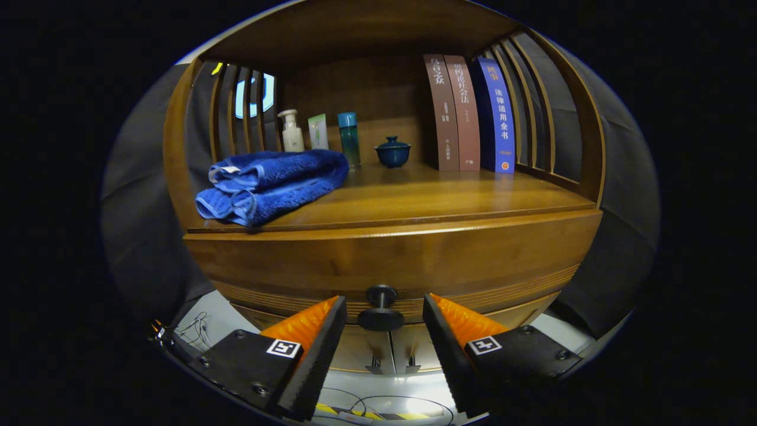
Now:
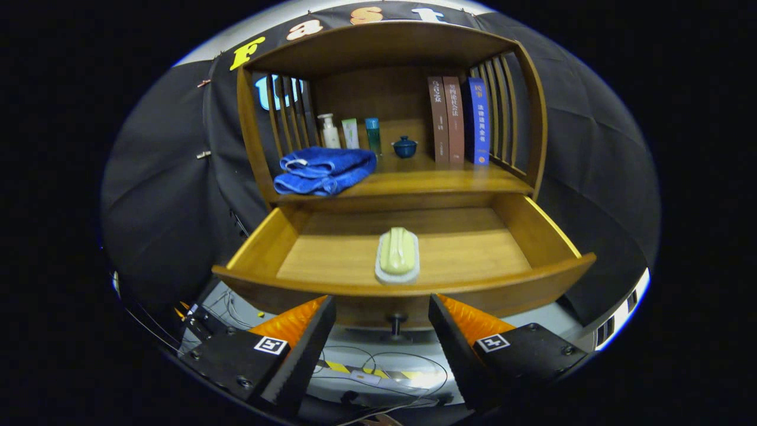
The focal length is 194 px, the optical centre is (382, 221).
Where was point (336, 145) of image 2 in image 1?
[295, 150]
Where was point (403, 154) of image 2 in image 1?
[391, 161]
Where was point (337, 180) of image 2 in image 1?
[264, 197]
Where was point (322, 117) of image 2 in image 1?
[282, 114]
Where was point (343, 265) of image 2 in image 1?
hidden
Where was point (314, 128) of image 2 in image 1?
[276, 132]
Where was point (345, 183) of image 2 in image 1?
[279, 203]
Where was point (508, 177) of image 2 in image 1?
[551, 187]
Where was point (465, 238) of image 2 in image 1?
hidden
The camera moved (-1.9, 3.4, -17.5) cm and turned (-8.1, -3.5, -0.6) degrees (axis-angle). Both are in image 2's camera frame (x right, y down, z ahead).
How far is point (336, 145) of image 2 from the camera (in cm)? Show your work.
Match in image 1: (295, 150)
Lens distortion: too large to triangulate
Depth by eye ~ 51.6 cm
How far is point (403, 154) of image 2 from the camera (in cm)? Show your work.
Match in image 1: (391, 161)
Lens distortion: too large to triangulate
Depth by eye ~ 49.5 cm
